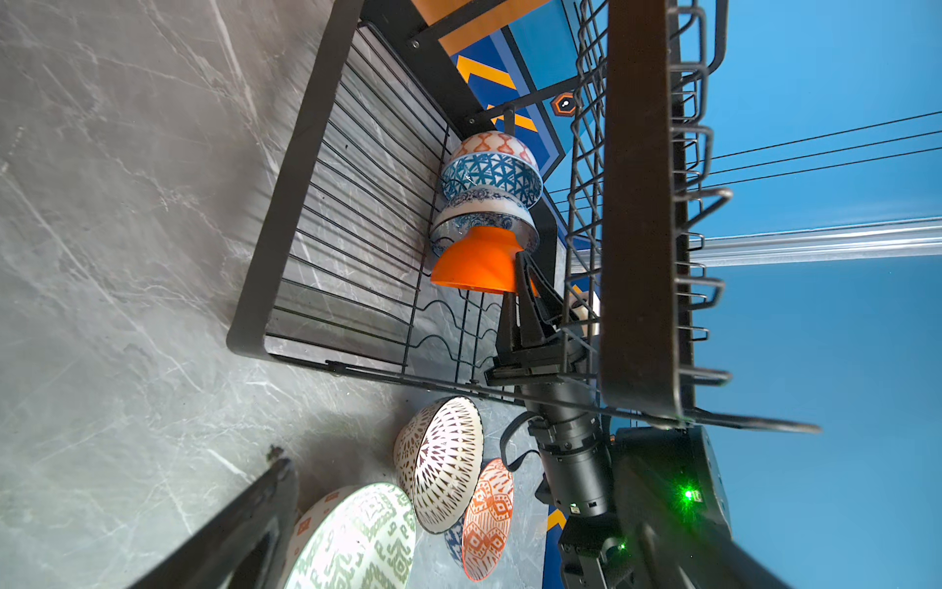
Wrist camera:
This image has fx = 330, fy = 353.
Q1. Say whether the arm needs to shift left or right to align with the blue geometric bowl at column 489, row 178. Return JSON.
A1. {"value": "right"}

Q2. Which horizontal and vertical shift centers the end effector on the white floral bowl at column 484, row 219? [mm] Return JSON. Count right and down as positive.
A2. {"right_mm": 28, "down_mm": -1}

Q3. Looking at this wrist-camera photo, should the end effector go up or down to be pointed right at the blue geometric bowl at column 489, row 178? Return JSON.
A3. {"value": "up"}

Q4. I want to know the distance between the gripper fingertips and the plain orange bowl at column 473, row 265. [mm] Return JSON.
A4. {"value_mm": 210}

